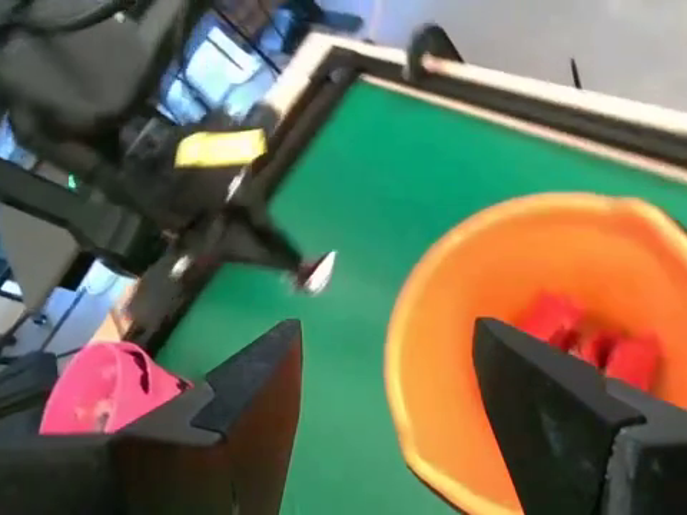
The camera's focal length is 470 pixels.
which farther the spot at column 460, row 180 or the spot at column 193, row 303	the spot at column 193, row 303
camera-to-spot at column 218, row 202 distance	31.4 cm
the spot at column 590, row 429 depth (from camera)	6.3 cm
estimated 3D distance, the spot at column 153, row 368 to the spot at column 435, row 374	34.9 cm
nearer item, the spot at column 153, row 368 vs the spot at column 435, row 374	the spot at column 435, row 374
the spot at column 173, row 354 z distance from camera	63.3 cm
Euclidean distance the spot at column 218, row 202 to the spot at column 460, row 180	25.2 cm
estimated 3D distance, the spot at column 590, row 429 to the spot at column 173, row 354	63.8 cm
